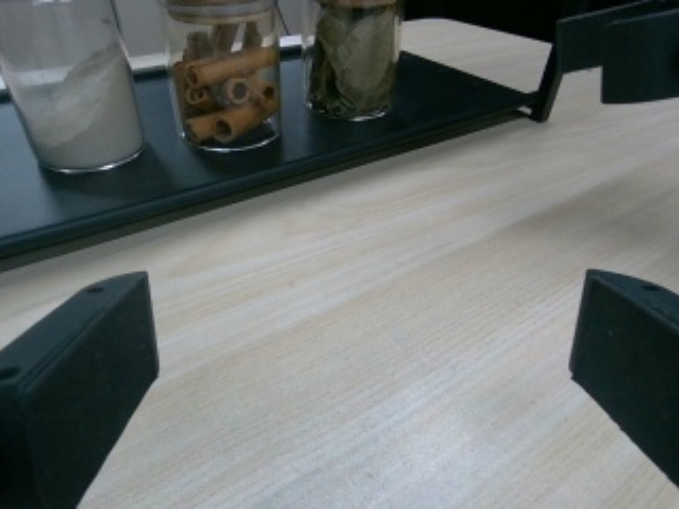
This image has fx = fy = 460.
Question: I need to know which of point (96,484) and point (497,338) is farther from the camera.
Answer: point (497,338)

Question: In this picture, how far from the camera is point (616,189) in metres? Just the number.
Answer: 0.282

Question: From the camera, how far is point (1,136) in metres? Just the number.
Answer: 0.281

